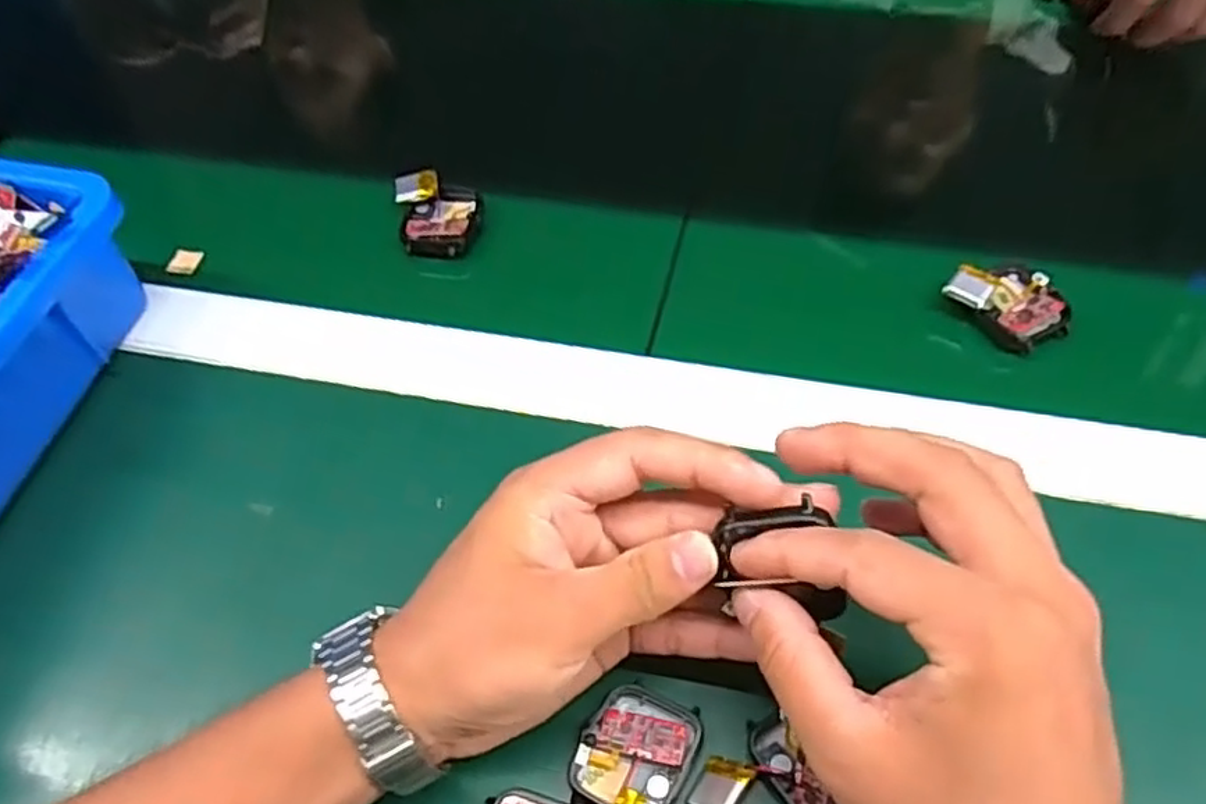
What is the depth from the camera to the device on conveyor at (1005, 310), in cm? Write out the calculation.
Edges: (945, 301), (1067, 301)
Physical span across the line of sight ≈ 5.7 cm
Apparent span = 1067 - 945 = 122 px
Focal length ≈ 840 px
Depth = focal length × physical span / apparent span = 840 × 5.7 / 122 = 39.2 cm
